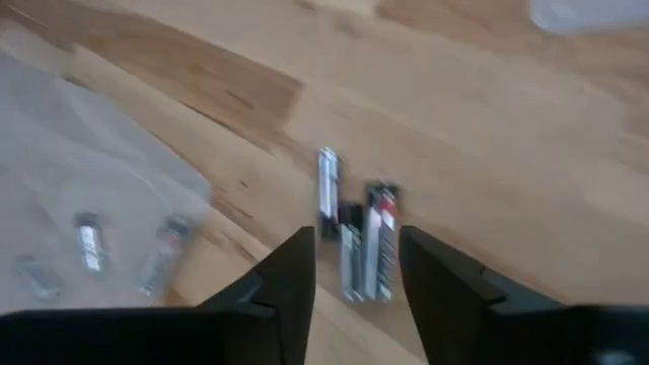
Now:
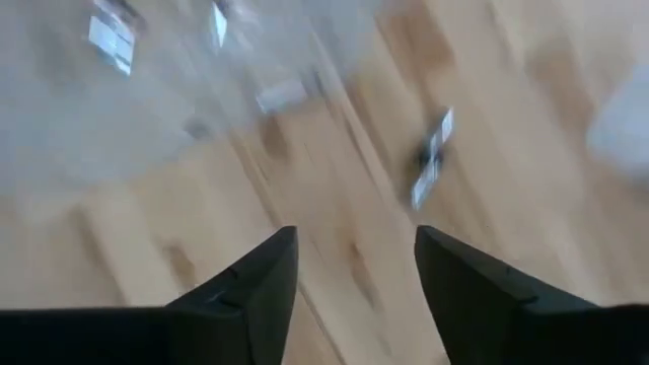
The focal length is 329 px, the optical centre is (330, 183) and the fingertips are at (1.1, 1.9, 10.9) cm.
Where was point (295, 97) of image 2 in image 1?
[171, 257]
